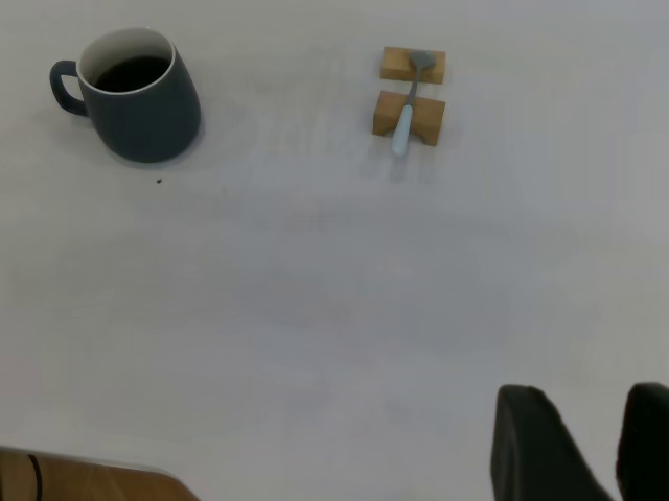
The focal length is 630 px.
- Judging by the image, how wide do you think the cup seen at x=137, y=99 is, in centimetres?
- My estimate is 9.3 centimetres.
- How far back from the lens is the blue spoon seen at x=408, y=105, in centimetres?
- Looks like 55.8 centimetres.
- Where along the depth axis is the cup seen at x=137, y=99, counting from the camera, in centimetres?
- Close to 50.4 centimetres.
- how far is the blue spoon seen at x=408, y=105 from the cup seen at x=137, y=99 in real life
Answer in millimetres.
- It comes to 227 millimetres.
